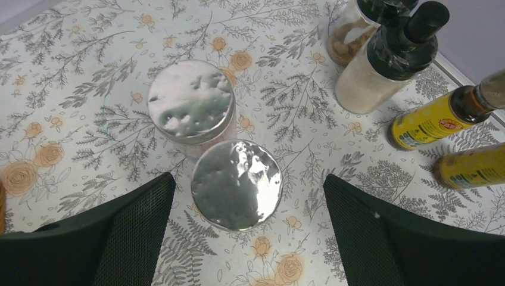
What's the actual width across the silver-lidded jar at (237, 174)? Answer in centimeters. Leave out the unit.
5.5
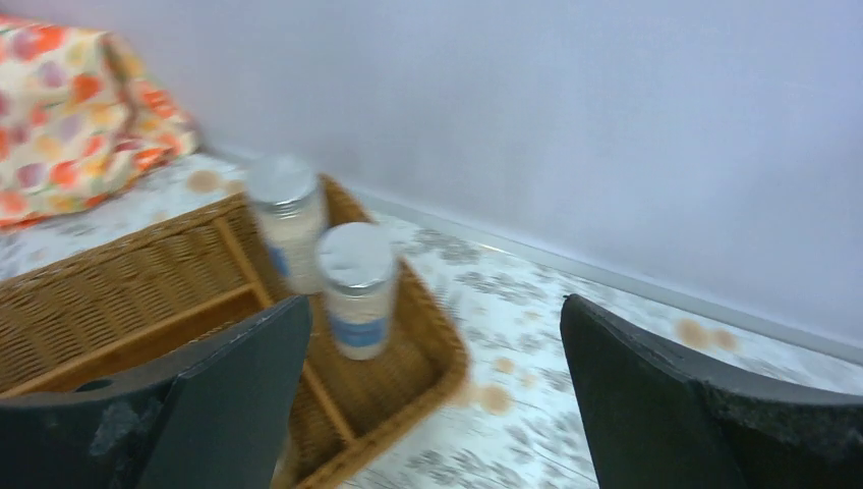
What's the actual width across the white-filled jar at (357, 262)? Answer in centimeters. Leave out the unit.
5.5
